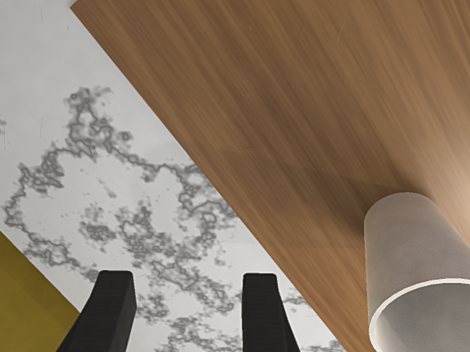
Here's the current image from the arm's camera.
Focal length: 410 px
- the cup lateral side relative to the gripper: Right.
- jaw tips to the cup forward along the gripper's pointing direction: 11.5 centimeters.
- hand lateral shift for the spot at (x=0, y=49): Left 15.2 centimeters.
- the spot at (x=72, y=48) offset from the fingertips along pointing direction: 20.8 centimeters.
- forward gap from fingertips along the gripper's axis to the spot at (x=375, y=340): 7.9 centimeters.
